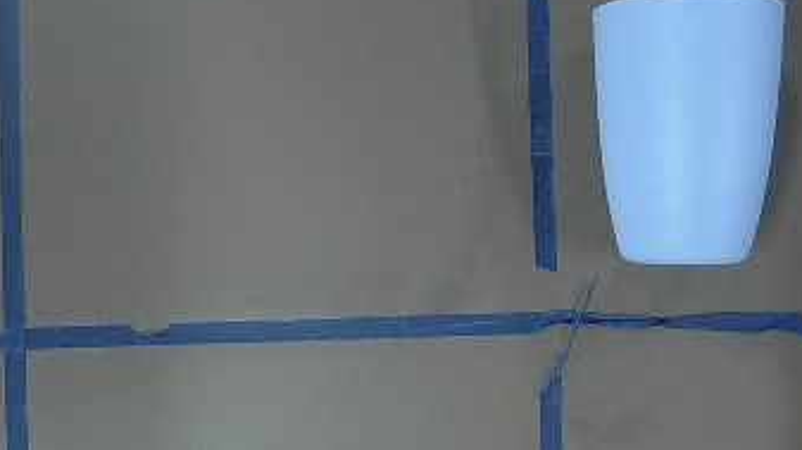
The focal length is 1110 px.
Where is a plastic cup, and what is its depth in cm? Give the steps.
Location: (688, 60)
Endpoints: (600, 127), (774, 127)
Apparent size = 774 - 600 = 174 px
True size ~ 7.0 cm
Depth = focal length * true size / apparent size = 1110 * 7.0 / 174 = 44.7 cm
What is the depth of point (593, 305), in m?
0.507
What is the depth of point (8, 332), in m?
0.508
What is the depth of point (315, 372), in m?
0.507
